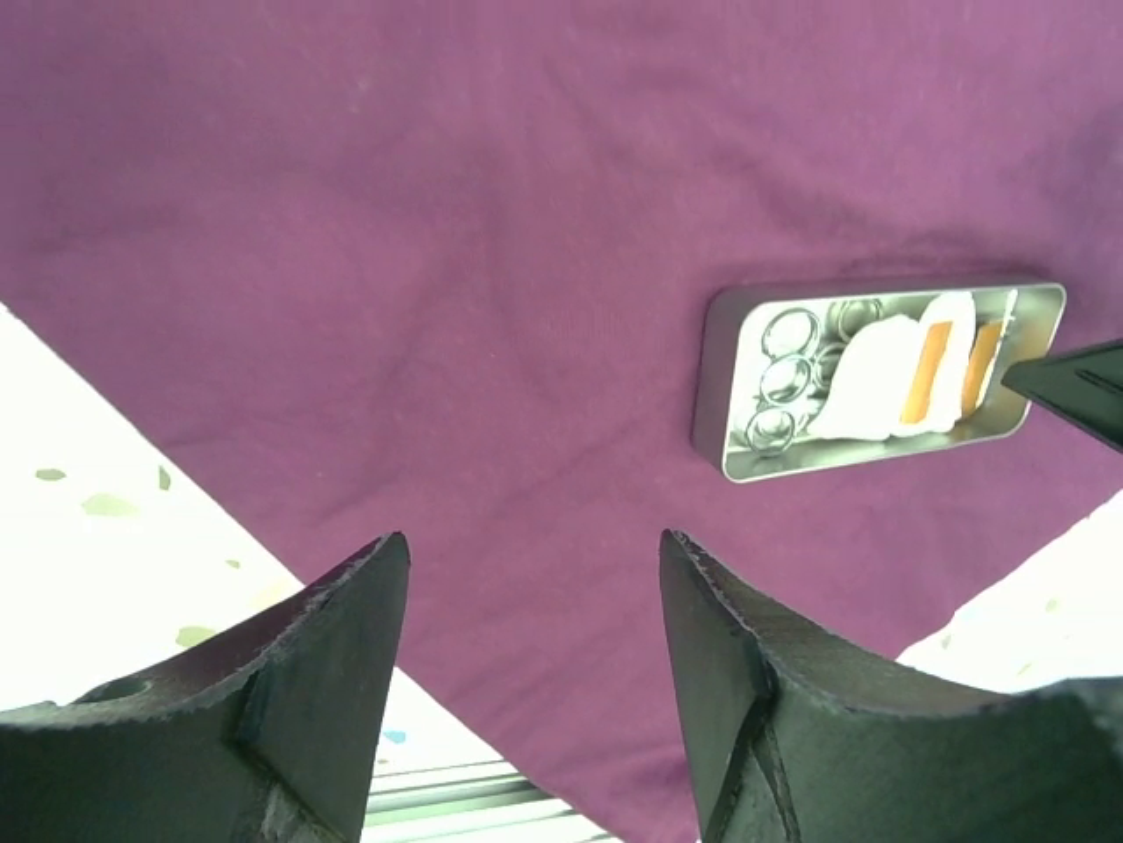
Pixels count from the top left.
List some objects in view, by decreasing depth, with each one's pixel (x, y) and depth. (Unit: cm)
- orange wooden stick: [916, 406]; 36.4 cm
- metal ring: [771, 431]; 34.3 cm
- metal ring: [827, 360]; 33.6 cm
- metal ring: [786, 378]; 33.5 cm
- metal ring: [872, 306]; 33.4 cm
- gray metal tray: [732, 362]; 30.3 cm
- purple cloth: [444, 274]; 26.4 cm

